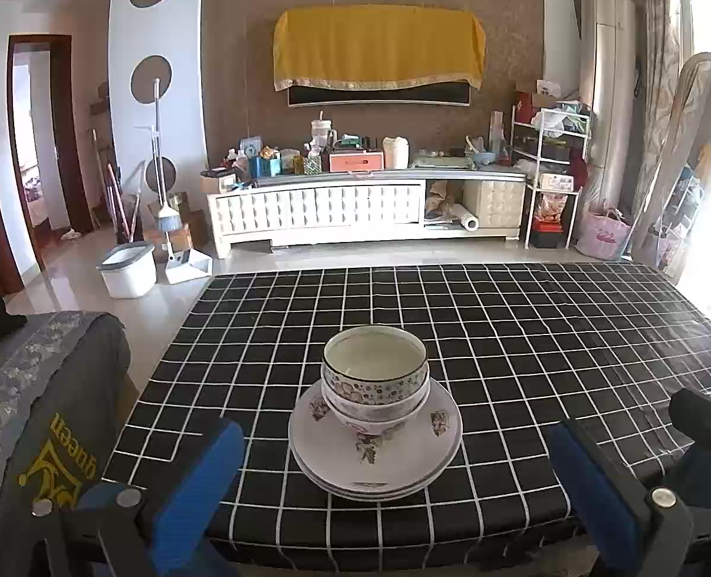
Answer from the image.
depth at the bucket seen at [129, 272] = 149cm.
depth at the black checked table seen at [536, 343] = 51cm.
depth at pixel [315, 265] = 176cm.
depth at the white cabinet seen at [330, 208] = 181cm.
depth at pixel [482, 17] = 159cm.
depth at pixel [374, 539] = 27cm.
